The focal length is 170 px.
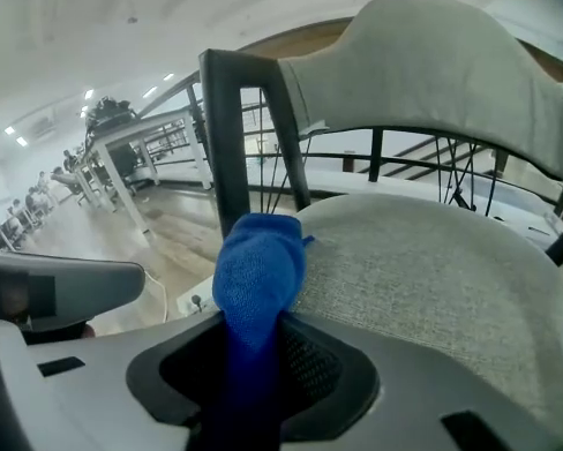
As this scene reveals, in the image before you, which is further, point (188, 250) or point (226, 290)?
point (188, 250)

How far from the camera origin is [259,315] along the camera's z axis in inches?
3.44

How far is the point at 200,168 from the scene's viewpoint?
1.413 metres

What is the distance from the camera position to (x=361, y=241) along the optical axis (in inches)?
6.60

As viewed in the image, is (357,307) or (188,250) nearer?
(357,307)

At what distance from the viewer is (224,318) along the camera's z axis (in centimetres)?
8.5

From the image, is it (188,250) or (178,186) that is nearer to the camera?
(188,250)

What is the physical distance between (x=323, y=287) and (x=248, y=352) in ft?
0.232

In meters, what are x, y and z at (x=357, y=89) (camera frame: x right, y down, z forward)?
(0.127, -0.214, 0.233)

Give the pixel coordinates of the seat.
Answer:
[437,277]

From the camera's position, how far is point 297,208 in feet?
0.993

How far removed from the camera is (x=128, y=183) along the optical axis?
189.4 centimetres

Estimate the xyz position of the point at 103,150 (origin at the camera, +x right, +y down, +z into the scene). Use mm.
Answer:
(-1036, -461, 671)

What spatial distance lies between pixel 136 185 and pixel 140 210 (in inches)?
38.93

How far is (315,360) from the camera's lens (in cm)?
6.4

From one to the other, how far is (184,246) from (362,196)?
35.94 inches

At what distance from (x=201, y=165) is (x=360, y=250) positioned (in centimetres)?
156.7

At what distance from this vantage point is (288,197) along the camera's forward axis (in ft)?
3.833

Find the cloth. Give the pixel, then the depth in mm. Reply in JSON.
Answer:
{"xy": [257, 272], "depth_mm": 104}
